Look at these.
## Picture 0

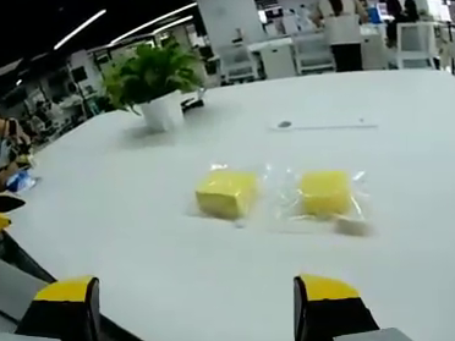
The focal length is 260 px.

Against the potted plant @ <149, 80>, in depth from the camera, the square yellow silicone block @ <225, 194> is closer.
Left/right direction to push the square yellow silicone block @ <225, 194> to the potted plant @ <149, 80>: left.
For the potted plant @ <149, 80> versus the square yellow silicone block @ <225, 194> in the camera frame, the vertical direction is up.
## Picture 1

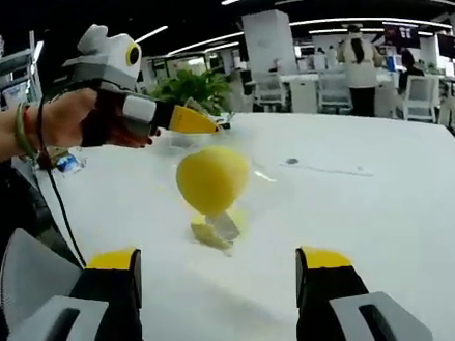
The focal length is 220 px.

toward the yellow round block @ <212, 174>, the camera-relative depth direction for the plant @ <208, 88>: closer
